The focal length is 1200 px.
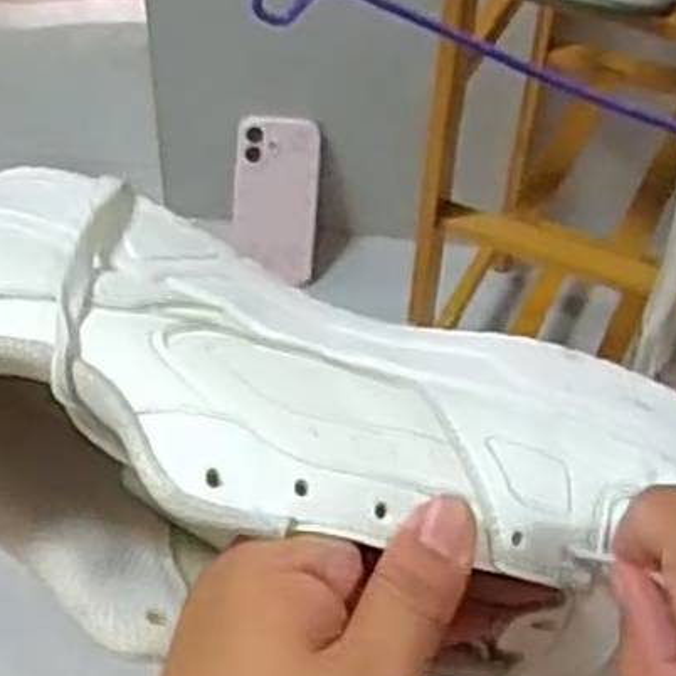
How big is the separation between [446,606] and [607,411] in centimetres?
8.5

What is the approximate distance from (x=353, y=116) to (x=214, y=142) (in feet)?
0.455

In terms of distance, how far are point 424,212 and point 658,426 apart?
485 mm

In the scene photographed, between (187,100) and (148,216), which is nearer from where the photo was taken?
(148,216)

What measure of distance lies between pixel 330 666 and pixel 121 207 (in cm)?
15.9

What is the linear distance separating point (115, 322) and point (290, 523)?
7.2 centimetres

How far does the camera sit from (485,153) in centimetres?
116.8

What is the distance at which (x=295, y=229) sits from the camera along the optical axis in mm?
1114

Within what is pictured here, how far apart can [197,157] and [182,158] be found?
0.048 feet

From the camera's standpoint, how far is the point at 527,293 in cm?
112.1

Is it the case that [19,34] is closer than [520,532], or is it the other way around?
[520,532]

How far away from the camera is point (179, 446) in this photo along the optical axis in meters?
0.282

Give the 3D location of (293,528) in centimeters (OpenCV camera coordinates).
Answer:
(-1.0, 4.4, 27.7)

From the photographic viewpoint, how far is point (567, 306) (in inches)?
44.61

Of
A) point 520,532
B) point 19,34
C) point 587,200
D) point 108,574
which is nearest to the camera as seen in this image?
point 520,532

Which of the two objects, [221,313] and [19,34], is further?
[19,34]

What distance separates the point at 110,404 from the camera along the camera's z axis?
28.5cm

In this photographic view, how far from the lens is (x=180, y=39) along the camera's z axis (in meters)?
1.048

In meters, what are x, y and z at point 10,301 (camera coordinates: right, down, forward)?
(-0.085, -0.009, 0.306)

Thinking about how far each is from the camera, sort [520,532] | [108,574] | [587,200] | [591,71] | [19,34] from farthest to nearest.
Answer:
[19,34] → [587,200] → [591,71] → [108,574] → [520,532]

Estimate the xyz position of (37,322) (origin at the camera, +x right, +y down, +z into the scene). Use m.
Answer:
(-0.076, -0.004, 0.298)

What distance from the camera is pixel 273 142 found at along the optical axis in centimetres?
109.5

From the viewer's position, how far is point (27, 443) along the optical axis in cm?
37.1
